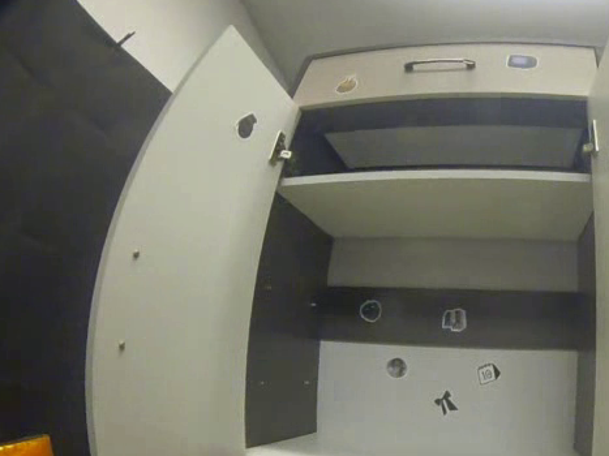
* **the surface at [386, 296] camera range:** 76.5 cm.
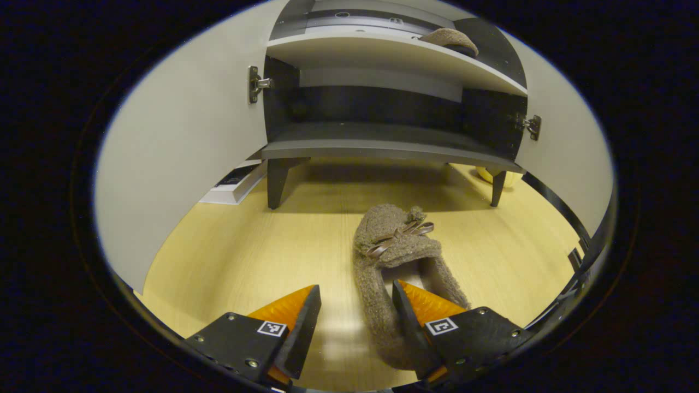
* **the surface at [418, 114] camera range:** 33.3 cm.
